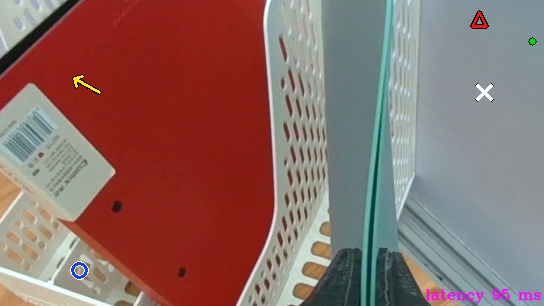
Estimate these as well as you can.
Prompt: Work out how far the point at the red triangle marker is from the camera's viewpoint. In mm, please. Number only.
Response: 396

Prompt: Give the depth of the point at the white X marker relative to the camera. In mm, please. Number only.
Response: 431

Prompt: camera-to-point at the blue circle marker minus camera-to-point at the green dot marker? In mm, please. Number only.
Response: 183

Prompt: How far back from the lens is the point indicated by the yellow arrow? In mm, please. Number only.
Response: 372

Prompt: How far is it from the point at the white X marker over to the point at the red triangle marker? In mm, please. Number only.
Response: 61

